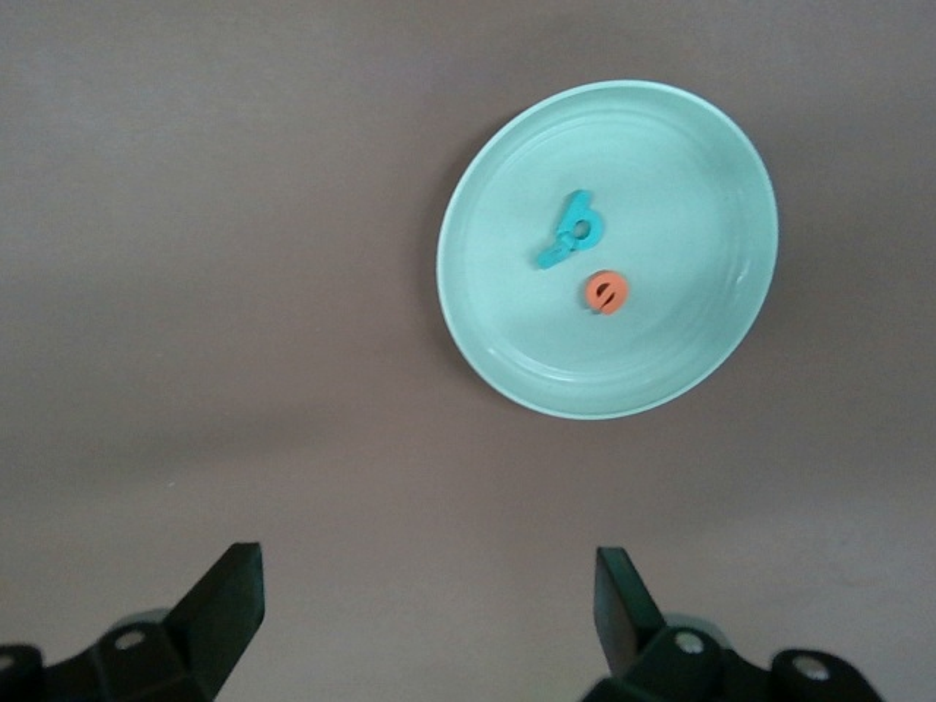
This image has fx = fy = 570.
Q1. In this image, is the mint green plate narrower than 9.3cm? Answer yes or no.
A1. no

